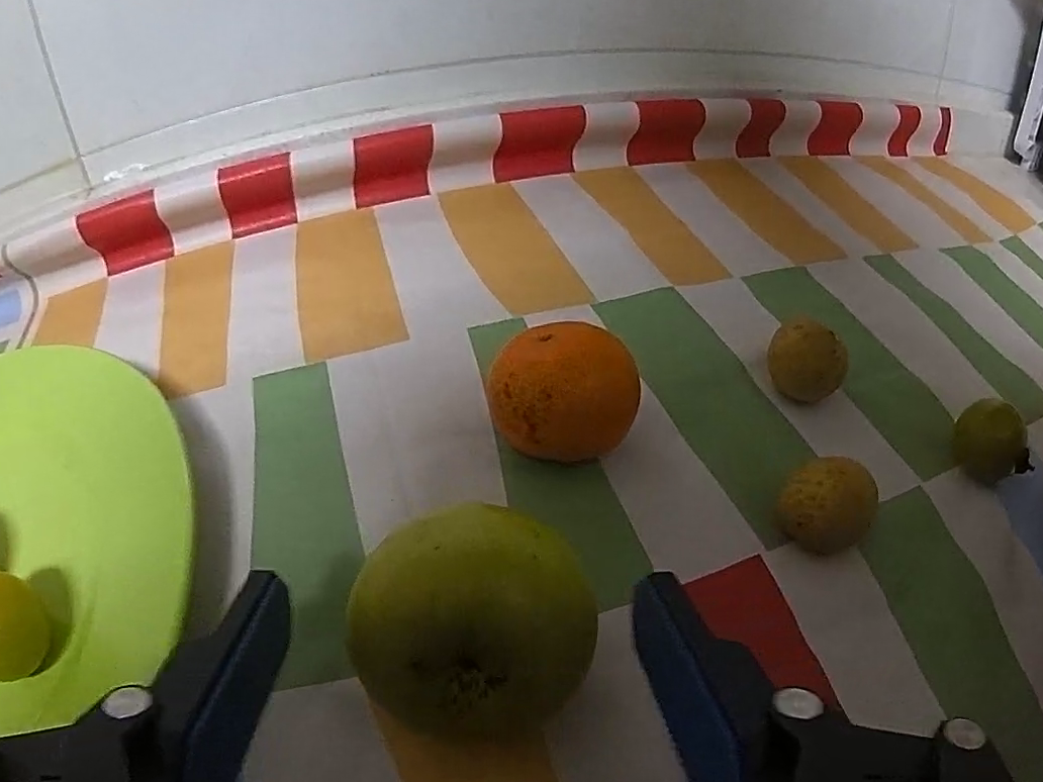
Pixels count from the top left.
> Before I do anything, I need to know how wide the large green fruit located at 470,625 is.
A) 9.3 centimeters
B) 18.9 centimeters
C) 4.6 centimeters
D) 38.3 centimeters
C
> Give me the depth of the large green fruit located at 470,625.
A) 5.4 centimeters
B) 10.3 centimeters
B
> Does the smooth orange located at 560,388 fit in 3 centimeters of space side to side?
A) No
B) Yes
A
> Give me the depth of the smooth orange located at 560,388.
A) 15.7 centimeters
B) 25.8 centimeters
A
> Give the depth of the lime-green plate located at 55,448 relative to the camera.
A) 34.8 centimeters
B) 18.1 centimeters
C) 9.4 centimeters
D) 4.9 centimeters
B
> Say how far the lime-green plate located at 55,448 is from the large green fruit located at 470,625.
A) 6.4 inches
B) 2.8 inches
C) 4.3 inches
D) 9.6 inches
A
